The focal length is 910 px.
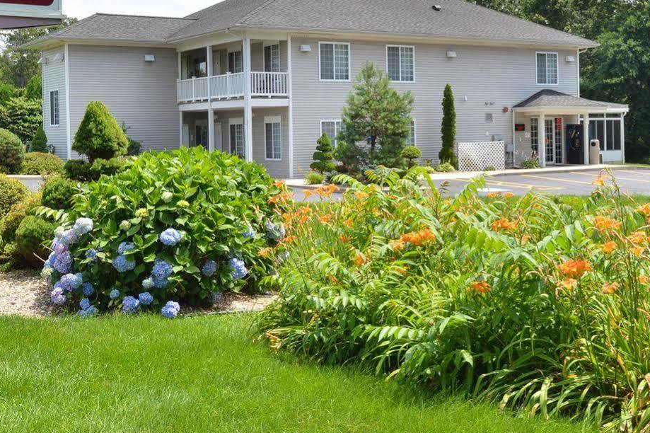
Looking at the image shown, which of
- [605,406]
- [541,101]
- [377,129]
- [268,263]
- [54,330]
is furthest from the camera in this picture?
[541,101]

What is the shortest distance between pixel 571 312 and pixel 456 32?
29.0 meters

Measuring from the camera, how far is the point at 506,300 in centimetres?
530

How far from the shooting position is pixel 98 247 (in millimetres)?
8663

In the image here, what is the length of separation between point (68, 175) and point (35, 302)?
11.6 feet

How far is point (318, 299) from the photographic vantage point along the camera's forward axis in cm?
633

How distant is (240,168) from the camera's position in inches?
374

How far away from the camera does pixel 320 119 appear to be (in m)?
31.3

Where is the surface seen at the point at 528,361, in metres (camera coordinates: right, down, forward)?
(1.18, 0.84, 5.21)

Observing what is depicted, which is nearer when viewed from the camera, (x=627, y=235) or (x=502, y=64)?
(x=627, y=235)

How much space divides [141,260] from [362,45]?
24684 millimetres

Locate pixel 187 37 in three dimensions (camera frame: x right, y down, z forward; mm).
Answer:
(-4939, -6525, 33752)

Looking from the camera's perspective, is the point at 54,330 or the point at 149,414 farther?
the point at 54,330

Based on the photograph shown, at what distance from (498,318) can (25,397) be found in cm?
275

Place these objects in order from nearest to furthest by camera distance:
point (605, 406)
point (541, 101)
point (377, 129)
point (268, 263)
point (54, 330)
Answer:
1. point (605, 406)
2. point (54, 330)
3. point (268, 263)
4. point (377, 129)
5. point (541, 101)

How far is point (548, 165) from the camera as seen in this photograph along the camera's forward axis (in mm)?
35858

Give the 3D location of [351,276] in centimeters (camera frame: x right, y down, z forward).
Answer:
(20, 42, 645)

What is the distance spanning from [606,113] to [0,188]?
93.2 feet

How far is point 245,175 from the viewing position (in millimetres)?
9473

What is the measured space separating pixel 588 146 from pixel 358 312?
32586mm

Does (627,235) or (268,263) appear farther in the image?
(268,263)

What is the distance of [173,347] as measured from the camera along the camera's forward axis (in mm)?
6910

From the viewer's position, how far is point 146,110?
3554 centimetres
